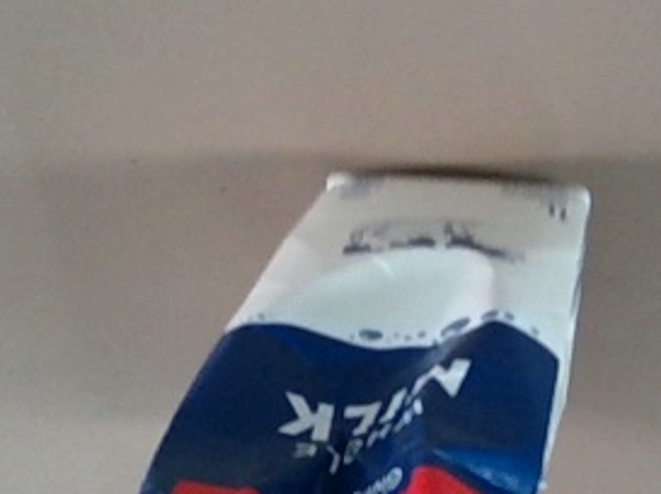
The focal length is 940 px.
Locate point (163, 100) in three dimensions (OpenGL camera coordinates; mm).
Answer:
(-47, 41, -277)

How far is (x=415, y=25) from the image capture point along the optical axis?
0.255 m

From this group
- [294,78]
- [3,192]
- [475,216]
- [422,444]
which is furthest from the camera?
[3,192]

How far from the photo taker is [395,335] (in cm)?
16.1

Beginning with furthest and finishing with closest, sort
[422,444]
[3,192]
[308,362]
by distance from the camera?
[3,192] > [308,362] > [422,444]

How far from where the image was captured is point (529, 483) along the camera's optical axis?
0.125 metres

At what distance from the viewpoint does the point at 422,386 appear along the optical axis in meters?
0.141

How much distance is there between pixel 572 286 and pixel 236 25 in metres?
0.120

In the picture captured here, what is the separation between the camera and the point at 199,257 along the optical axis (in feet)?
0.994

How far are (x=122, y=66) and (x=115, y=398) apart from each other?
0.125 metres

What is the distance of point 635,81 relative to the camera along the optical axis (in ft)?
0.834

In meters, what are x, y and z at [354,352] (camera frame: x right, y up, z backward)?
(0.004, -0.018, -0.157)

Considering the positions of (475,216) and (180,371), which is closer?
(475,216)

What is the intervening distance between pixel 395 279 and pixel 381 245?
2.4 cm

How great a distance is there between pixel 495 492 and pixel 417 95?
163 mm

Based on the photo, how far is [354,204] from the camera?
0.251 m

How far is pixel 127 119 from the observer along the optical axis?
0.925 feet

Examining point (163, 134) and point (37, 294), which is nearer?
point (163, 134)

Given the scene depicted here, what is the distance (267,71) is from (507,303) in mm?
126

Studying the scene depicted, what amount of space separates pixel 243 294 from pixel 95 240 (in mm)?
49

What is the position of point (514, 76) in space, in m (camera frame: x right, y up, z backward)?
(0.050, 0.046, -0.259)

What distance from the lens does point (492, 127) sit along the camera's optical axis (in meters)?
0.267

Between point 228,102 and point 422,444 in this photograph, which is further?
point 228,102
